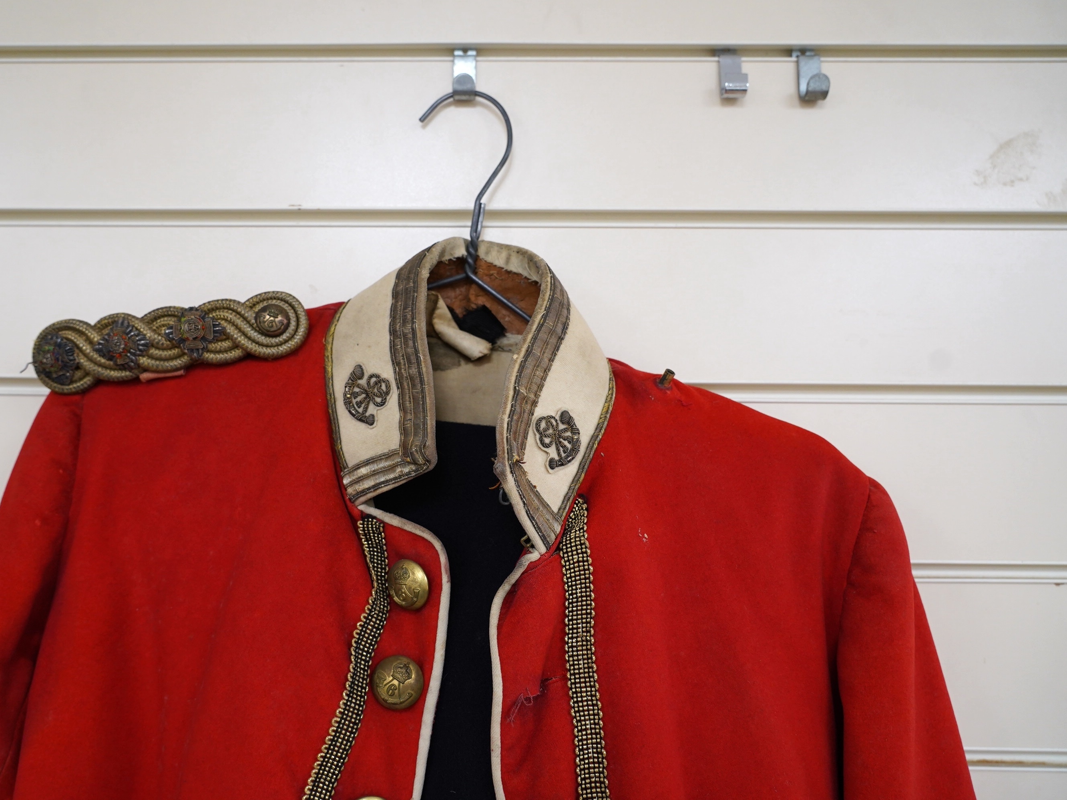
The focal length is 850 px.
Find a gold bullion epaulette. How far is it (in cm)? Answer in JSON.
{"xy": [166, 341], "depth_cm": 43.1}
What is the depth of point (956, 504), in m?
0.526
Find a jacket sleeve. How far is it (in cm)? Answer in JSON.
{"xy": [892, 676], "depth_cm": 41.5}
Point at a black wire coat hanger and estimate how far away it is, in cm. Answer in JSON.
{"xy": [480, 211], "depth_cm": 48.4}
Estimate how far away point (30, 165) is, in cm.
53.1
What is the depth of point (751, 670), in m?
0.413
